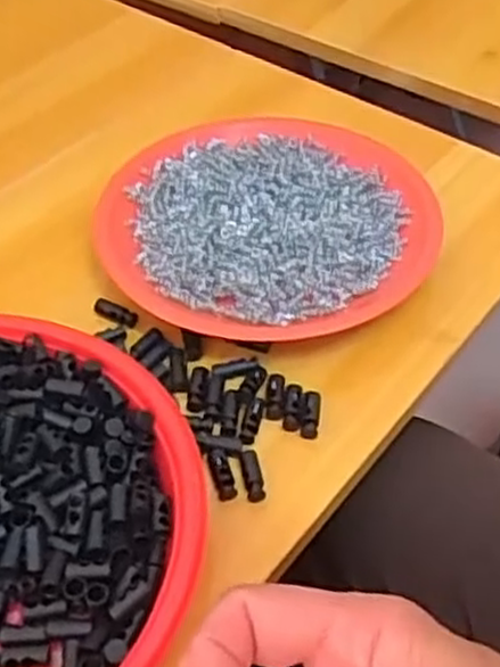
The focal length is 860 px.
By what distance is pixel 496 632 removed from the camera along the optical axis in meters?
0.41

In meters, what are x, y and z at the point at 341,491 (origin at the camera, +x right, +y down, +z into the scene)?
(0.043, 0.074, 0.402)

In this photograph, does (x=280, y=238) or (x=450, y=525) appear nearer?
(x=450, y=525)

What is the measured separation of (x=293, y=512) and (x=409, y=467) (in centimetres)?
9.6

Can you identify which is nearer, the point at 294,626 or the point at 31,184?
the point at 294,626

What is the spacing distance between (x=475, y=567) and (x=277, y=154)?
27.6 centimetres

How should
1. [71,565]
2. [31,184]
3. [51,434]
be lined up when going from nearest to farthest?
1. [71,565]
2. [51,434]
3. [31,184]

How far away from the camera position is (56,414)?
407 mm

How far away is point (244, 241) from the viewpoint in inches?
19.32

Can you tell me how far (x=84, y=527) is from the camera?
36.2 cm

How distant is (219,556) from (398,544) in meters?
0.11

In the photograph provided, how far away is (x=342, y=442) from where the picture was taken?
420 mm

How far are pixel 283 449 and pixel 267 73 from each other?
1.174ft

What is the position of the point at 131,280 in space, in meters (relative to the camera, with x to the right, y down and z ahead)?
(-0.064, -0.029, 0.472)

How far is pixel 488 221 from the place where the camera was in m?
0.53

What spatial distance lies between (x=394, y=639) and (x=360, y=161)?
0.36 metres

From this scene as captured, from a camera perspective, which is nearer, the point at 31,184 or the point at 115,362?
the point at 115,362

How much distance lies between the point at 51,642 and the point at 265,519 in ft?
0.34

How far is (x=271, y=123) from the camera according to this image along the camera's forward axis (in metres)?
0.56

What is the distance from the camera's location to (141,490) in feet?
1.26

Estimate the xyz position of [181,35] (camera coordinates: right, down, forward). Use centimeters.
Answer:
(-5.4, -23.6, 68.3)

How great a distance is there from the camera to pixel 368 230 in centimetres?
50.0

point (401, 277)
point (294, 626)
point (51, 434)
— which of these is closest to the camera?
point (294, 626)
